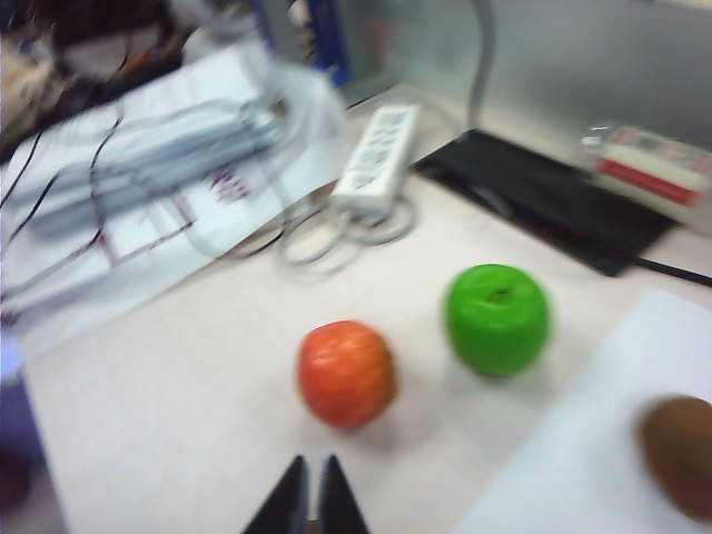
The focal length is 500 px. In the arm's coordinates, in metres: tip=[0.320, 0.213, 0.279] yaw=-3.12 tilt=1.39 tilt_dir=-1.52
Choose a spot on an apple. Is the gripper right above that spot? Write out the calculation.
Apple: pixel (495, 317)
Where the gripper would land: below the image
Gap right in the image ~ 0.067 m
Gap up in the image ~ 0.186 m
Image right, in the arm's axes = (cos(yaw), sin(yaw)) = (cos(-3.12), sin(-3.12)) = (-1.000, -0.022)
Image up, in the arm's axes = (-sin(yaw), cos(yaw)) = (0.022, -1.000)
Move = gap right * image right + gap up * image up = 0.067 * (-1.000, -0.022) + 0.186 * (0.022, -1.000) = (-0.063, -0.187) m
Target = tip + move = (0.320, 0.213) + (-0.063, -0.187) = (0.257, 0.026) m
Distance to move = sqrt((-0.063)**2 + (-0.187)**2) = 0.197 m
Lined up (within 0.02 m)? 0.197 >= 0.02, so no
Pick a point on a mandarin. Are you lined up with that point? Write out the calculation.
Mandarin: pixel (345, 373)
Where the gripper would land: below the image
Gap right in the image ~ -0.035 m
Gap up in the image ~ 0.152 m
Image right, in the arm's axes = (cos(yaw), sin(yaw)) = (cos(-3.12), sin(-3.12)) = (-1.000, -0.022)
Image up, in the arm's axes = (-sin(yaw), cos(yaw)) = (0.022, -1.000)
Move = gap right * image right + gap up * image up = -0.035 * (-1.000, -0.022) + 0.152 * (0.022, -1.000) = (0.038, -0.151) m
Target = tip + move = (0.320, 0.213) + (0.038, -0.151) = (0.358, 0.062) m
Distance to move = sqrt(0.038**2 + (-0.151)**2) = 0.156 m
Lined up (within 0.02 m)? 0.156 >= 0.02, so no
